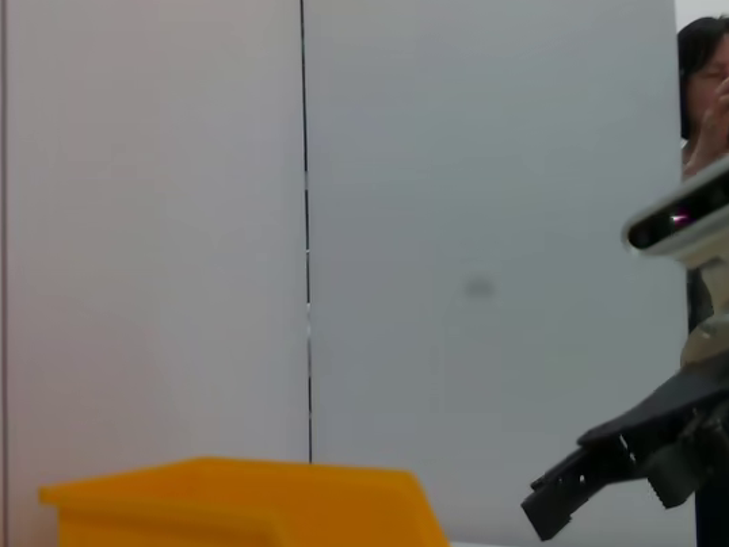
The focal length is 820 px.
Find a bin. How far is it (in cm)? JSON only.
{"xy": [217, 542], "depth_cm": 43.5}
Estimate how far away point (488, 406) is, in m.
0.86
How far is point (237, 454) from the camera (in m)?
0.79
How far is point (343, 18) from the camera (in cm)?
92.1
